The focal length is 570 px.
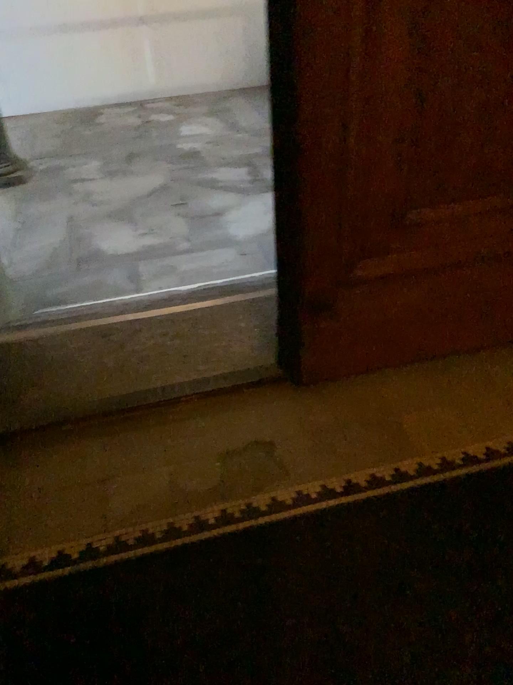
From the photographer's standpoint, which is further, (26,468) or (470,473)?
(26,468)

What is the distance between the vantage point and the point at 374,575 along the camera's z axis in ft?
4.96

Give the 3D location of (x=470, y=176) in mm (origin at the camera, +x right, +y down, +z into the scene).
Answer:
(687, -506, 1811)

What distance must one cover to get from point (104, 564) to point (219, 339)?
3.40ft

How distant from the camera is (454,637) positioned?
1.36 m

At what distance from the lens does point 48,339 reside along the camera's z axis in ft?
8.05

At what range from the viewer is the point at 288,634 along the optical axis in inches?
54.8

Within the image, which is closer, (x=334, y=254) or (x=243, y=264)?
(x=334, y=254)

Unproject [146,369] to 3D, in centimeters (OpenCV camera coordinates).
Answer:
(-42, 13, 222)

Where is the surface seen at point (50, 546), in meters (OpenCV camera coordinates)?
(-0.59, 0.61, 1.63)

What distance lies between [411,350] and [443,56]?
3.32 feet

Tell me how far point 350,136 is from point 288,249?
0.40 meters

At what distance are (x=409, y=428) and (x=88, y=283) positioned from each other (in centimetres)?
306

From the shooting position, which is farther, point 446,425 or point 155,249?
point 155,249

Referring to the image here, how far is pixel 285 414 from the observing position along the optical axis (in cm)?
202

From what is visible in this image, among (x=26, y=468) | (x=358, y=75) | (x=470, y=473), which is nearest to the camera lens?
(x=358, y=75)

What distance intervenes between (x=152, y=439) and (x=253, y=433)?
0.35 m

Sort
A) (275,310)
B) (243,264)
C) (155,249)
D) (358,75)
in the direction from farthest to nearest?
(155,249)
(243,264)
(275,310)
(358,75)

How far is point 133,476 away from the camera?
1.83 m

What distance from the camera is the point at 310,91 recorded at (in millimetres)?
1524

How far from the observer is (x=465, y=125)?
67.2 inches

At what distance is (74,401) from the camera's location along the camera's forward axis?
2.09m

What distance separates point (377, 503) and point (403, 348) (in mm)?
649
